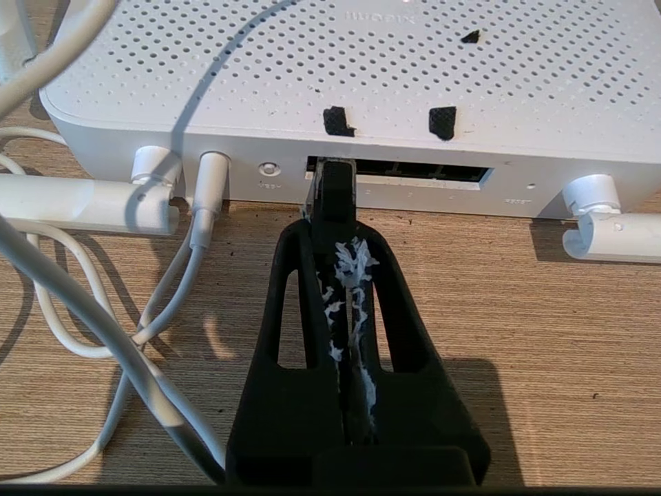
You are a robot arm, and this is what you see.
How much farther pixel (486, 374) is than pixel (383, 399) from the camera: 5.9 cm.
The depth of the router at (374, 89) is 13.0 cm.
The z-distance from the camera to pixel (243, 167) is 13.2 cm.
